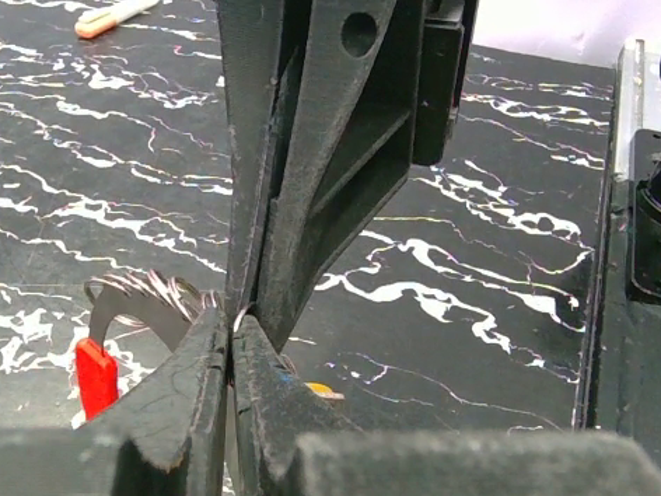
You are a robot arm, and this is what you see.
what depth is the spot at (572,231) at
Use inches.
16.6 in
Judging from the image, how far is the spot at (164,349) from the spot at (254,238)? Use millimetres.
187 mm
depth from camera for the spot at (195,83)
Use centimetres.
53.7 cm
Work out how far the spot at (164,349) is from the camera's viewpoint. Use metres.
0.311 m
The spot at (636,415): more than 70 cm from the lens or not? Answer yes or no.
no
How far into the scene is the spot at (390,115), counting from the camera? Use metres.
0.173 m
